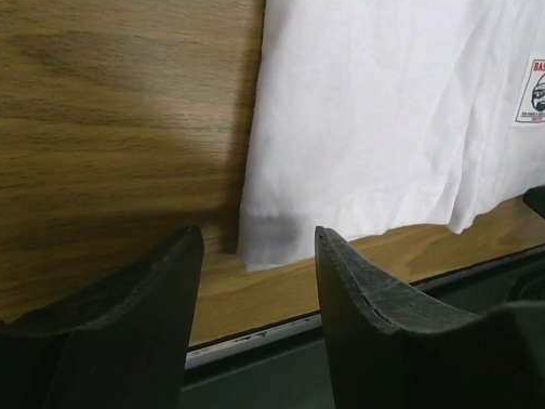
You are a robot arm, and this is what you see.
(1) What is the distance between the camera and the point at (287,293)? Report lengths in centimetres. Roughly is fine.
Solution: 20 cm
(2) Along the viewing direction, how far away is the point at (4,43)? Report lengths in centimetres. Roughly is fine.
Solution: 10 cm
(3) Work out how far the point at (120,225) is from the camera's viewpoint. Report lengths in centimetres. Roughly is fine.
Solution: 13 cm
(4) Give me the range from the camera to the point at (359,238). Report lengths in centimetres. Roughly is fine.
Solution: 21 cm
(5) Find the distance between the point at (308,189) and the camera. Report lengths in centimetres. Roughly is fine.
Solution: 17 cm
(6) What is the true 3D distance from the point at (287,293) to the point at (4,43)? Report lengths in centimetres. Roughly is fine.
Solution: 14 cm
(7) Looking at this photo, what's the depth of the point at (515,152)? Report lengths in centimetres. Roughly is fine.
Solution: 25 cm
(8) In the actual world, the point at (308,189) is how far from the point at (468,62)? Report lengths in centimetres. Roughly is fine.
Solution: 10 cm
